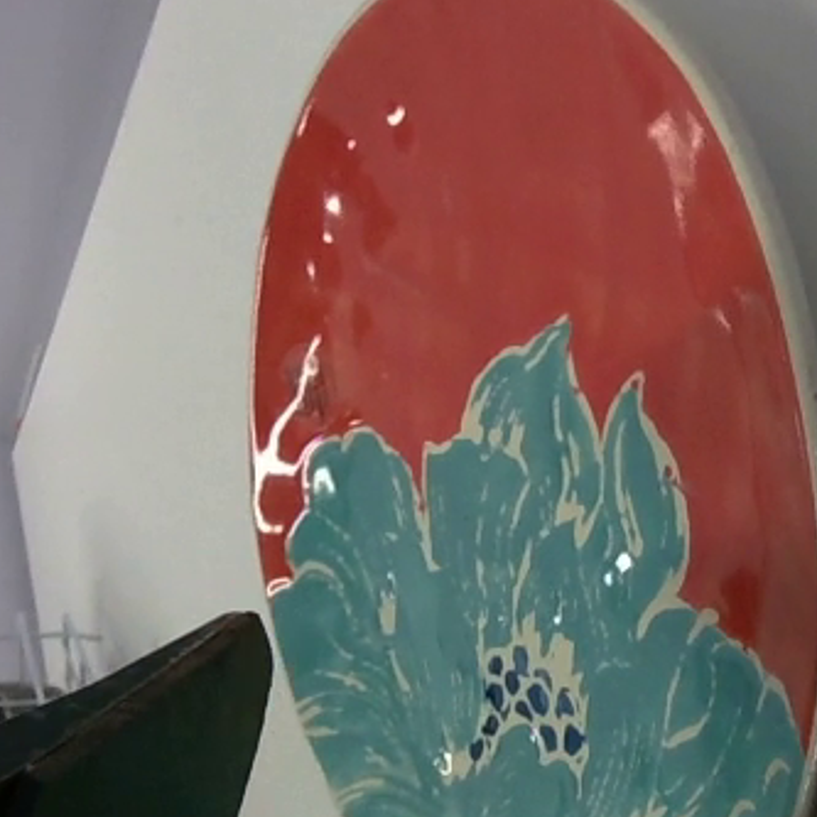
> What is the remaining forward travel for the fingers to reach the red-and-teal plate at (553, 526)? Roughly is fine.
4 cm in the pointing direction.
> Is the red-and-teal plate at (553, 526) within 1.1 cm of the gripper's line of approach? True or false?
False
